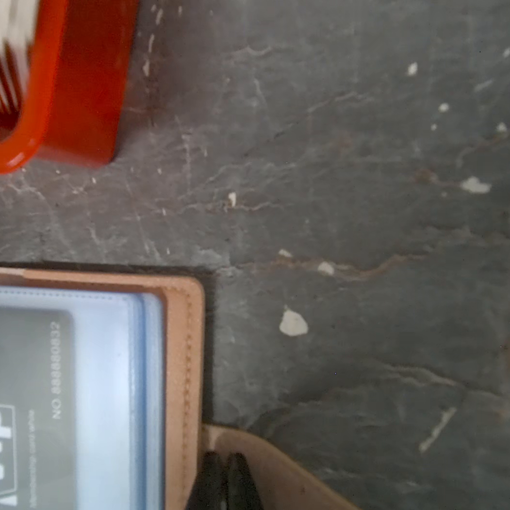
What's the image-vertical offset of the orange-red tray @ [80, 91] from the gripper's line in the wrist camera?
9.0 centimeters up.
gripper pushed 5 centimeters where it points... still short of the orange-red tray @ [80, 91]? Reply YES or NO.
NO.
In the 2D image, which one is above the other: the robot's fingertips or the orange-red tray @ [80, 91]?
The orange-red tray @ [80, 91].
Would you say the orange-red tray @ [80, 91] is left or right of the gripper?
Left.
